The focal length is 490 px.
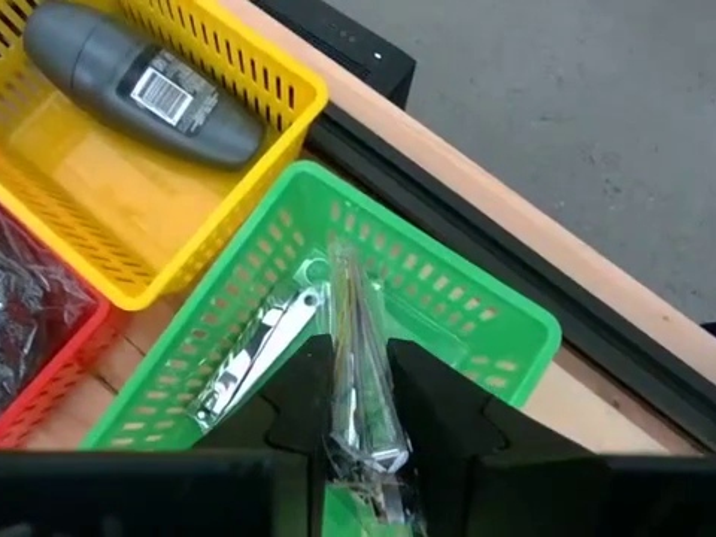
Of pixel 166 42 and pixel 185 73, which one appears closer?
pixel 185 73

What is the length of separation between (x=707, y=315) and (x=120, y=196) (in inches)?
48.83

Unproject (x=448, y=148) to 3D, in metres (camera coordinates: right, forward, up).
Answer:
(0.043, 0.238, 0.058)

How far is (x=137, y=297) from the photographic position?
165 mm

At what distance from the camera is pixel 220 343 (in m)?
0.20

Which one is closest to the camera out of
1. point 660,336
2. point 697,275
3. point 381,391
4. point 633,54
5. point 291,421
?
point 291,421

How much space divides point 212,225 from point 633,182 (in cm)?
120.5

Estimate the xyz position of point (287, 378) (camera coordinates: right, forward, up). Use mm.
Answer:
(-12, 81, -18)

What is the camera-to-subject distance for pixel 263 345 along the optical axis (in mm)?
213

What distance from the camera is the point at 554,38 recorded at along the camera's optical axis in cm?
123.2

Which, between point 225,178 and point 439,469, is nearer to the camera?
point 439,469

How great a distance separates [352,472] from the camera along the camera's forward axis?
0.252ft

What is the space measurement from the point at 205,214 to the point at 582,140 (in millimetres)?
1144

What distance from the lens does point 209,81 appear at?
21.9 centimetres

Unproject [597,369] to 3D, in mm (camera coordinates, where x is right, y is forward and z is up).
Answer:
(101, 213, -43)

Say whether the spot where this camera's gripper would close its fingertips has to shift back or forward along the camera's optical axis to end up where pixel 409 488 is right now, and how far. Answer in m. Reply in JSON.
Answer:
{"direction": "back", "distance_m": 0.030}

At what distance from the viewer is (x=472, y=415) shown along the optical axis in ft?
0.23

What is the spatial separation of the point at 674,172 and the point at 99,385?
4.255 ft

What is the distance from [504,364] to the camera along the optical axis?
0.19 metres

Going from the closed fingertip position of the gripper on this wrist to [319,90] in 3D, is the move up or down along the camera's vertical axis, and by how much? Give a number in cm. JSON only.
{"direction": "up", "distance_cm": 8.7}

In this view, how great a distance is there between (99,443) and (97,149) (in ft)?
0.48

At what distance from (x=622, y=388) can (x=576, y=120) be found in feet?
3.67

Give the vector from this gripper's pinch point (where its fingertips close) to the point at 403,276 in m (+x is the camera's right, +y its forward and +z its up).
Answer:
(0.017, 0.092, 0.015)

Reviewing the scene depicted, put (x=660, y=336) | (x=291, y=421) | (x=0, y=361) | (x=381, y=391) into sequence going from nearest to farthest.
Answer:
(x=291, y=421)
(x=381, y=391)
(x=0, y=361)
(x=660, y=336)

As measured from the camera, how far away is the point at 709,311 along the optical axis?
1.10m

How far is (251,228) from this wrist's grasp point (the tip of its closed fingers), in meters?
0.08
